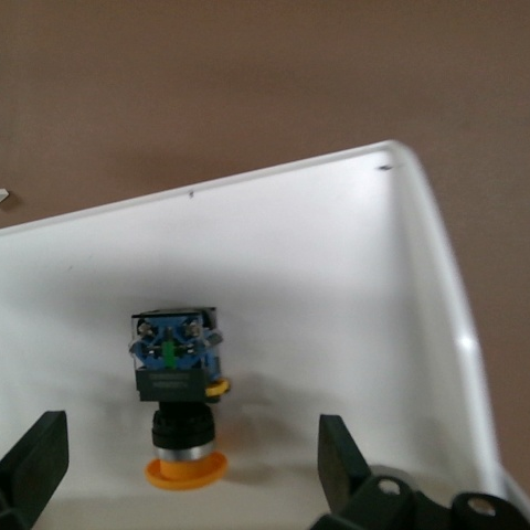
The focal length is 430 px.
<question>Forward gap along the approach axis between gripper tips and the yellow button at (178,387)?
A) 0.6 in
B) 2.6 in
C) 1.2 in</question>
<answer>C</answer>
